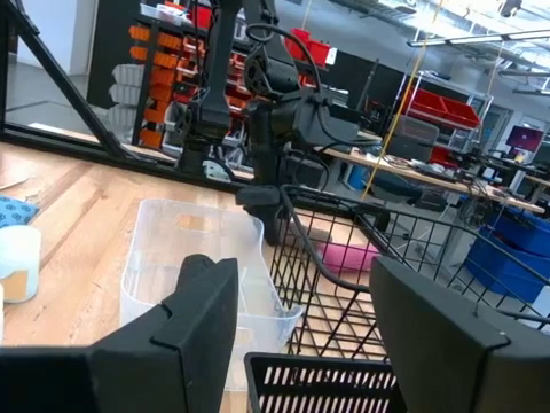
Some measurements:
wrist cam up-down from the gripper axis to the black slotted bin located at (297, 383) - down: 162 millimeters
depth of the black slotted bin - 274 millimeters
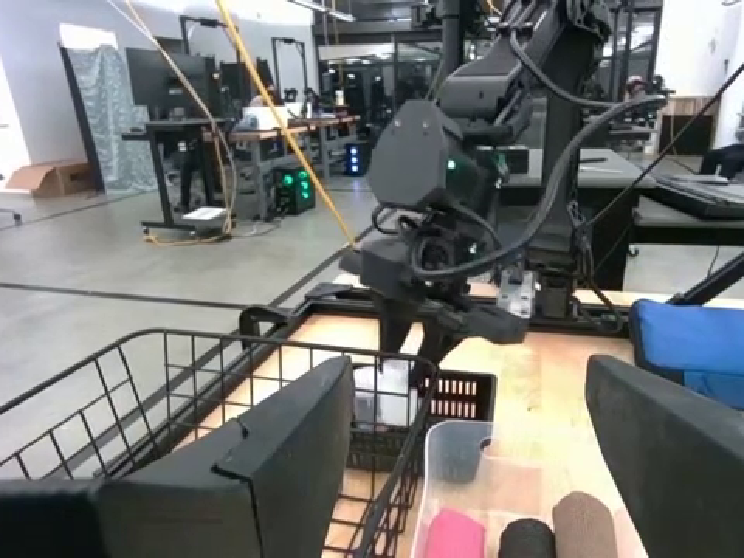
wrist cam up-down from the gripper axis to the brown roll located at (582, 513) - down: 201 millimeters
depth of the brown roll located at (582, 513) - 331 millimeters
